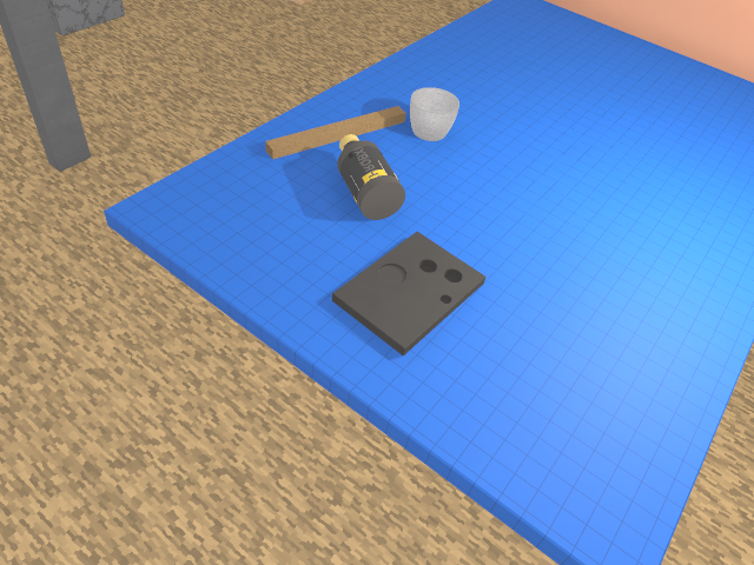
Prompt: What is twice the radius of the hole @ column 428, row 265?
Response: Roughly 23 mm

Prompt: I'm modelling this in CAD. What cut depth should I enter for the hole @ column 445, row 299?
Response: Roughly 8 mm

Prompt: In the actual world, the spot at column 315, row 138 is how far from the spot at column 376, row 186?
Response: Roughly 187 mm

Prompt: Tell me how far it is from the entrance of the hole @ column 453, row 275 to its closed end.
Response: Roughly 13 mm

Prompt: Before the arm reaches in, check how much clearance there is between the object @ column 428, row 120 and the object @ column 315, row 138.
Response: Roughly 11 mm

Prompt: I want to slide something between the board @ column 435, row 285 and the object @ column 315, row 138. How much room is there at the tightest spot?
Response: Roughly 238 mm

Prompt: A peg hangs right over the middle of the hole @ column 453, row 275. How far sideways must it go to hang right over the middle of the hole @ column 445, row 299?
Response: Roughly 42 mm

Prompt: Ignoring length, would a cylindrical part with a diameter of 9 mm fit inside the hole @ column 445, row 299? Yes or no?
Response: Yes

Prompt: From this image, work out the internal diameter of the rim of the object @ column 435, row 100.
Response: Roughly 74 mm

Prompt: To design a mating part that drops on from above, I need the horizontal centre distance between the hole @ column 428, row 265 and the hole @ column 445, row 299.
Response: Roughly 57 mm

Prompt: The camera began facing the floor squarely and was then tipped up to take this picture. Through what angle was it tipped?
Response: Roughly 43°

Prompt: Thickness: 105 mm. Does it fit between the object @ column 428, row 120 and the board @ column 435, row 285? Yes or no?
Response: Yes

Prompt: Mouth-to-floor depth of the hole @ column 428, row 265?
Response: Roughly 13 mm

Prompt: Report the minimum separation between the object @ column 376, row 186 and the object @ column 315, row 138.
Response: Roughly 48 mm

